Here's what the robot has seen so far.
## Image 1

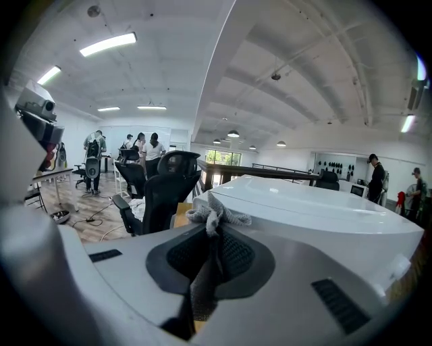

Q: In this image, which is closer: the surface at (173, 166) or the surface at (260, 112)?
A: The surface at (173, 166)
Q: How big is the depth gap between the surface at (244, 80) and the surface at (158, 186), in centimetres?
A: Roughly 201 cm
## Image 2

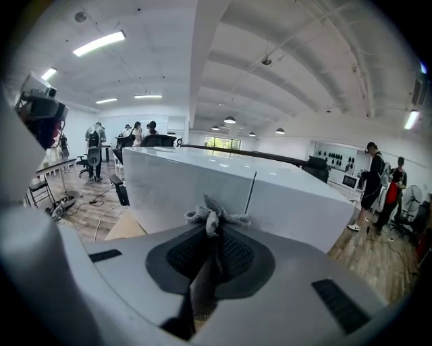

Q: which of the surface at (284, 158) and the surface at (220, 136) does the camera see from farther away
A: The surface at (220, 136)
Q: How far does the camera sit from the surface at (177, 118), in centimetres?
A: Roughly 476 cm
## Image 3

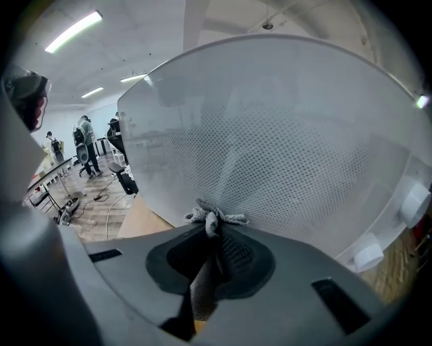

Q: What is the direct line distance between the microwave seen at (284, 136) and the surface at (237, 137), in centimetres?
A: Roughly 4 cm
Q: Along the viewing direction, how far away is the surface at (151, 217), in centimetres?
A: Roughly 22 cm
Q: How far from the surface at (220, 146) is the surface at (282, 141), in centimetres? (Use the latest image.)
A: Roughly 6 cm
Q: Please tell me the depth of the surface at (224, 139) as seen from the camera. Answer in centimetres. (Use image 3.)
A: Roughly 10 cm
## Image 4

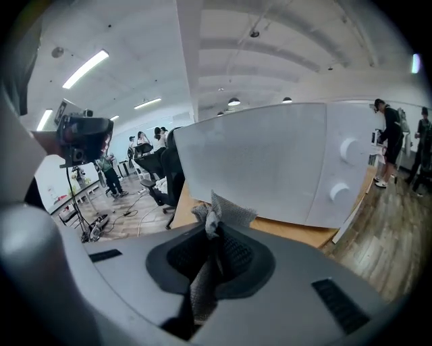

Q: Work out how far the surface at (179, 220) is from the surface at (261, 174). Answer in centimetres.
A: Roughly 28 cm
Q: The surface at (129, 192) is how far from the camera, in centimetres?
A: Roughly 248 cm
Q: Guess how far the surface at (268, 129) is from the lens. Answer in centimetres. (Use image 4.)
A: Roughly 16 cm
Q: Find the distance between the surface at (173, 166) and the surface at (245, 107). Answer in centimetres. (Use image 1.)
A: Roughly 495 cm
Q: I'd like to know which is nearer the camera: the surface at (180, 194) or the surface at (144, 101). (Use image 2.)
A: The surface at (180, 194)
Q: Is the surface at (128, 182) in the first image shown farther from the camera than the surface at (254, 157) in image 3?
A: Yes
